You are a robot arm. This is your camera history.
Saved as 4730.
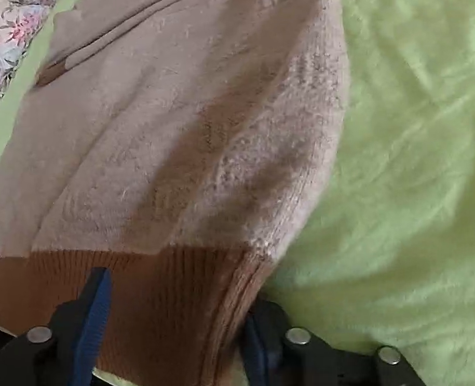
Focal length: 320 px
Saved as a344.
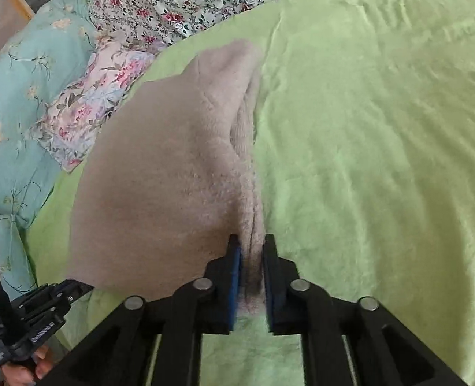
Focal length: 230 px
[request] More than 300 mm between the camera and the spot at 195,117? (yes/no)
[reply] no
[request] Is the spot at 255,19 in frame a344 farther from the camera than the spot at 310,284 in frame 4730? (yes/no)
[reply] yes
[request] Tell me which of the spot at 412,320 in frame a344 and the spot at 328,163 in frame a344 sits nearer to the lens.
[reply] the spot at 412,320 in frame a344
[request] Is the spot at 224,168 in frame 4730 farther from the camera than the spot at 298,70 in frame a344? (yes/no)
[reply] no
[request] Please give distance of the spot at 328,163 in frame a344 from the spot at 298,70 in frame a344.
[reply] around 139 mm
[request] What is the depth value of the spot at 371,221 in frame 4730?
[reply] around 98 mm
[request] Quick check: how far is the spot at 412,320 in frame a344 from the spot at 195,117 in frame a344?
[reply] around 183 mm
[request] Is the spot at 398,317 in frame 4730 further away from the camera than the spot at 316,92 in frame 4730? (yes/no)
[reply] no
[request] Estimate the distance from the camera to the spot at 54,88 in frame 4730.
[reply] around 370 mm
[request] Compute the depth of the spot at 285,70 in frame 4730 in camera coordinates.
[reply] around 116 mm
